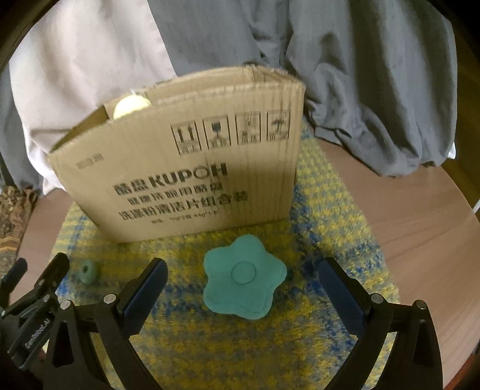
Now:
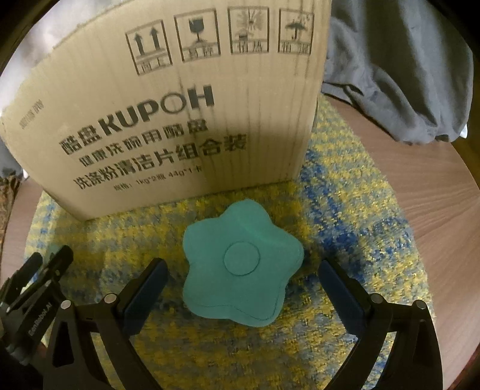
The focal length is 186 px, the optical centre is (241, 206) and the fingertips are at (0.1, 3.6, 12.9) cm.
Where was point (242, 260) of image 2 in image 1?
[244, 273]
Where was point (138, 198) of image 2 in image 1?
[168, 230]
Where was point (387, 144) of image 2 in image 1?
[371, 180]
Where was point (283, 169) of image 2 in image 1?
[275, 212]
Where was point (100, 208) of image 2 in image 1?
[137, 235]
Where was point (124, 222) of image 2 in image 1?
[154, 246]
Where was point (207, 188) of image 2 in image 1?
[221, 225]
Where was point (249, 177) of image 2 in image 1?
[250, 218]
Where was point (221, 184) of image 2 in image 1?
[231, 222]
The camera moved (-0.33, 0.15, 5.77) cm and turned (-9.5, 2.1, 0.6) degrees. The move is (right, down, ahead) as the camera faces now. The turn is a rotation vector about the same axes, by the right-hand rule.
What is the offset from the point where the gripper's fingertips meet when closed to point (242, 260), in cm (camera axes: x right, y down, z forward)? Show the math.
Same point in image 1: (244, 273)
Lens distortion: too large to triangulate
Depth by eye ≈ 10.2 cm
Right of the camera = (x - centre x) * depth / focal length = (242 - 241) * 10.2 / 186 = 0.1 cm
Down from the camera = (y - centre y) * depth / focal length = (260 - 206) * 10.2 / 186 = 3.0 cm
From the fingertips = (right, down, depth) - fingertips = (0.1, 3.0, 10.2) - (0.1, 3.6, 12.9) = (0.0, -0.6, -2.7) cm
Is that point where the fingertips would close? maybe
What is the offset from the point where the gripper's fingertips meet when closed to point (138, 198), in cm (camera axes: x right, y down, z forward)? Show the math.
Same point in image 1: (168, 230)
Lens distortion: too large to triangulate
Depth by eye ≈ 13.6 cm
Right of the camera ≈ -8.5 cm
Down from the camera ≈ -0.6 cm
From the fingertips = (right, down, depth) - fingertips = (-8.5, -0.6, 13.6) - (0.1, 3.6, 12.9) = (-8.6, -4.2, 0.7) cm
Is that point where the fingertips would close? no
